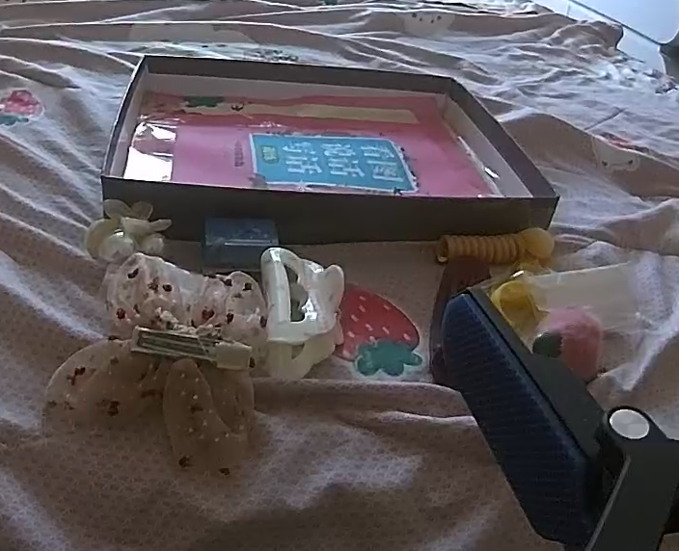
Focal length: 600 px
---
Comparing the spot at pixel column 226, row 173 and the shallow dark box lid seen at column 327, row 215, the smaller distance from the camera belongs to the shallow dark box lid seen at column 327, row 215.
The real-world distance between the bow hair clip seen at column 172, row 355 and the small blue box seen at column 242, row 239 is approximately 0.108 m.
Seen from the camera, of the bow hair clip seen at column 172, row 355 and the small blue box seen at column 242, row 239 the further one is the small blue box.
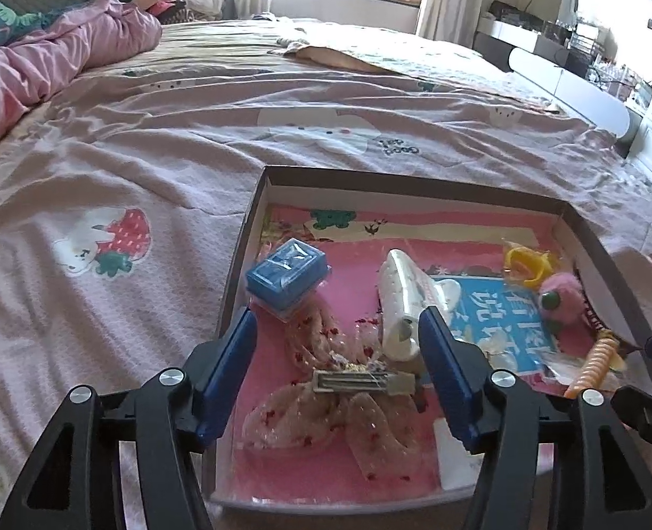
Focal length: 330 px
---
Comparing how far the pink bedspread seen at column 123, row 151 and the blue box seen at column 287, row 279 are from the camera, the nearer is the blue box.
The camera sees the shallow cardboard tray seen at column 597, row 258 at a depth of 0.225 m.
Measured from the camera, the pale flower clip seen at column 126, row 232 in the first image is 0.301 m away.
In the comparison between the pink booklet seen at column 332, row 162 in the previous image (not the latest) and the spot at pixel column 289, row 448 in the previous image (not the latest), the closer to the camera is the spot at pixel column 289, row 448 in the previous image (not the latest).
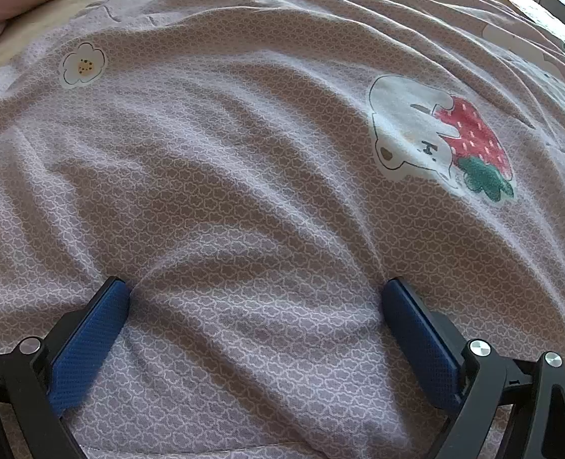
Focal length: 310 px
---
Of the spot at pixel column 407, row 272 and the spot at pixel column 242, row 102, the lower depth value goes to the spot at pixel column 407, row 272.
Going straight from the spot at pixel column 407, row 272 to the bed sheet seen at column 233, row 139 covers 0.085 m.
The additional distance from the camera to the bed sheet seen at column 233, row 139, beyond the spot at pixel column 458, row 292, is 0.024 m.
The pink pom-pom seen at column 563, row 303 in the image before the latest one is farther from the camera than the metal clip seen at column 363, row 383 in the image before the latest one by 0.042 m.
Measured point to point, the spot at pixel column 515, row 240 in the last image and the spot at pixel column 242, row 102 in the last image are 0.141 m apart.
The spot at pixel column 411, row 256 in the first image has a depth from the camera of 0.373 m.
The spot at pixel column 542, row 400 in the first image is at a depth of 0.087 m.
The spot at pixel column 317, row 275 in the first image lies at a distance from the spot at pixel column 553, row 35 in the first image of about 0.795 m.
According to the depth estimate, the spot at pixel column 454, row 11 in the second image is 1.857 m from the camera.
